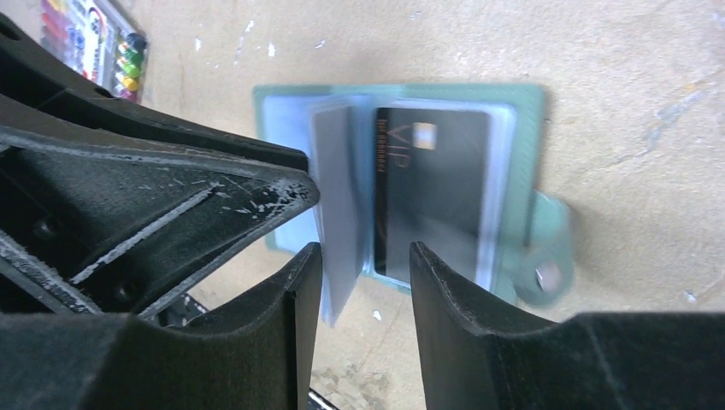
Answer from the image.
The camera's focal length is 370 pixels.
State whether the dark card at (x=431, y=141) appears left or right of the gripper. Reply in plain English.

Easy: right.

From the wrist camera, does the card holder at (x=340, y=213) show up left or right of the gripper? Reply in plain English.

Left.

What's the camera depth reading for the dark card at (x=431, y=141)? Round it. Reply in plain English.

Depth: 0.17 m.

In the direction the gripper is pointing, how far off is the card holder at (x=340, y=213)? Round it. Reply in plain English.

0.02 m ahead.

